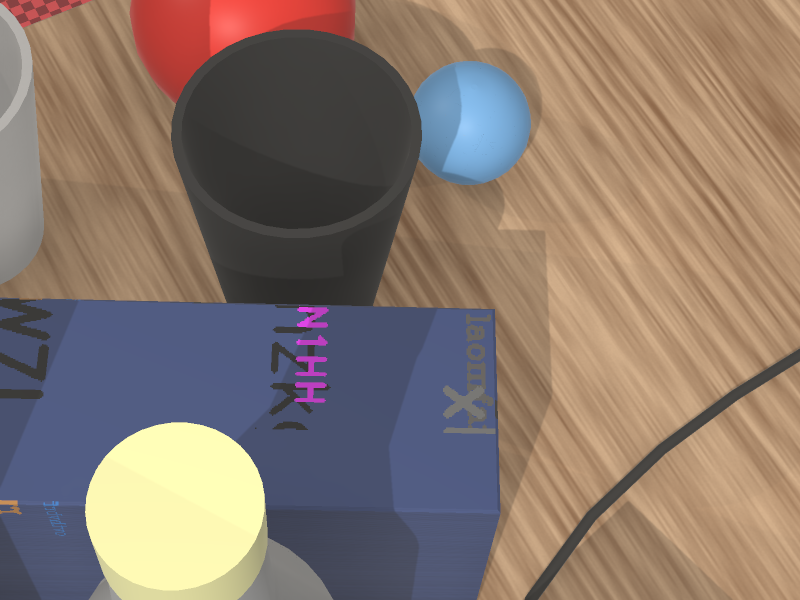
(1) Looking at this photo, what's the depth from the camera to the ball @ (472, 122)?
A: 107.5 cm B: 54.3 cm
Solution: B: 54.3 cm
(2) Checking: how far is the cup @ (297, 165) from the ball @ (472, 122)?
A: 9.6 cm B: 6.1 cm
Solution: B: 6.1 cm
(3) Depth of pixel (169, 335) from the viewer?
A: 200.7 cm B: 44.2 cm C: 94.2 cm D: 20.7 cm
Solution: B: 44.2 cm
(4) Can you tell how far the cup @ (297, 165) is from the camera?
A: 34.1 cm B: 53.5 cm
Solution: B: 53.5 cm
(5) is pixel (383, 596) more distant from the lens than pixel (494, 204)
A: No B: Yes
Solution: A: No
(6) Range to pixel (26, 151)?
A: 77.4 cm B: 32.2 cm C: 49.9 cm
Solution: C: 49.9 cm
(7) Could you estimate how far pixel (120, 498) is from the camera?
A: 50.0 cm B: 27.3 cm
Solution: B: 27.3 cm
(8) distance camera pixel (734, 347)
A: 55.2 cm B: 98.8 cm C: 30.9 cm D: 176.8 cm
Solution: A: 55.2 cm
